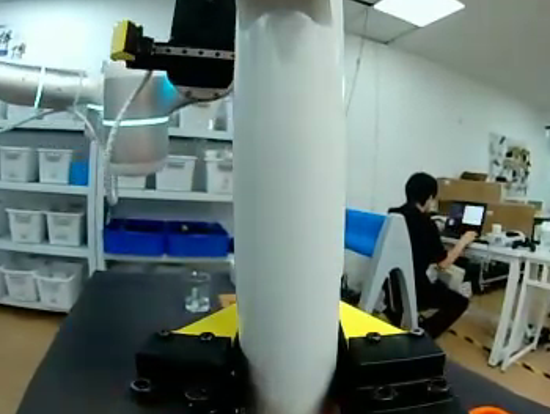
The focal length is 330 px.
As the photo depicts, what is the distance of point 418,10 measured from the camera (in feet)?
7.53

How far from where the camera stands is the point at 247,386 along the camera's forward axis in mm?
71

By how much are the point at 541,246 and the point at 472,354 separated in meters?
0.83

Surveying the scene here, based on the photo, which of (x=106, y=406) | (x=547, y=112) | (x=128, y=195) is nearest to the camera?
(x=106, y=406)

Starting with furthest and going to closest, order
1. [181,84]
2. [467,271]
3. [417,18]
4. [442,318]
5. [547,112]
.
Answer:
[547,112]
[467,271]
[417,18]
[442,318]
[181,84]

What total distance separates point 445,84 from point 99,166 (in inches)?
147.87

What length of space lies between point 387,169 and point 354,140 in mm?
483

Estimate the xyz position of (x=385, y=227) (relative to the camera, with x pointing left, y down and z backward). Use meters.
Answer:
(-0.158, 0.030, -0.456)

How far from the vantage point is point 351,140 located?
3.10m

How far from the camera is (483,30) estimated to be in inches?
93.93

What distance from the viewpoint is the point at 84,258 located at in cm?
219.6

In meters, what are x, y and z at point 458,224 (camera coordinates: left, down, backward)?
(-1.342, 0.145, -2.178)

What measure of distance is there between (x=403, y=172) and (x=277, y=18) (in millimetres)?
3558

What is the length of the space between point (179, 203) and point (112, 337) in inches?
85.39

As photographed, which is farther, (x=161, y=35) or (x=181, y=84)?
(x=161, y=35)

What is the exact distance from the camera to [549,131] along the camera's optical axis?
436.7 cm

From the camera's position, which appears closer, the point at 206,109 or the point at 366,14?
the point at 206,109

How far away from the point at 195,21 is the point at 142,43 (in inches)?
2.37

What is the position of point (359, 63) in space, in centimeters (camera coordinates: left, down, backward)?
(-84.1, -143.8, -305.0)

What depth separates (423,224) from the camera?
1.75 meters

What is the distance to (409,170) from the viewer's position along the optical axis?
335.1 centimetres

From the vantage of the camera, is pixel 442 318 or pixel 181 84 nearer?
pixel 181 84

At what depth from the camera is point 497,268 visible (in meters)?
3.07
